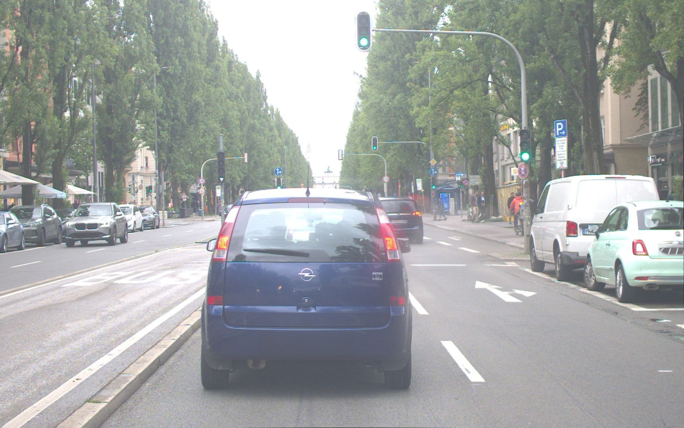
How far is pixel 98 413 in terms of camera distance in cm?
818

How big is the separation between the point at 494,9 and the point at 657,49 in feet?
67.4

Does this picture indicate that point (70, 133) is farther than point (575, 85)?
Yes

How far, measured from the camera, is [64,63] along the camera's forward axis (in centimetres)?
6794

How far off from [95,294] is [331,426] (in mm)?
10440

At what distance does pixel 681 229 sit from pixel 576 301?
1870 millimetres

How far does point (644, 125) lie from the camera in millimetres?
71201

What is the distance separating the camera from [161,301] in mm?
17017

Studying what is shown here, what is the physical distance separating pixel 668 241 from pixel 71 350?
9.45 m

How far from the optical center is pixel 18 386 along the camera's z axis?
937 cm

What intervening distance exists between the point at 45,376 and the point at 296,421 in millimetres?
2534

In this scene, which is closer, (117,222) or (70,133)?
(117,222)

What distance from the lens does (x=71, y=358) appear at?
434 inches

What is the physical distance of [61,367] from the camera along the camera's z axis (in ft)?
34.0

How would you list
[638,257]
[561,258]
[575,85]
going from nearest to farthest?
[638,257]
[561,258]
[575,85]

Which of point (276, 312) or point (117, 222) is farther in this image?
point (117, 222)

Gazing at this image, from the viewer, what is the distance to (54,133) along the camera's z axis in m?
67.6

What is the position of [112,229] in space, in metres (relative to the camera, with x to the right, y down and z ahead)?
(-8.57, 0.76, 45.96)

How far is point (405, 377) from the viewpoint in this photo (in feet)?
30.1

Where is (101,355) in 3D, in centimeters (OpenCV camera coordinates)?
(-218, 132, 1117)

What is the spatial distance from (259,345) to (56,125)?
2378 inches

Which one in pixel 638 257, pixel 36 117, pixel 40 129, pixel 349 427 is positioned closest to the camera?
pixel 349 427

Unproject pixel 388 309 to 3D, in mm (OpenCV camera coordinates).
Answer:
(359, 731, 9016)
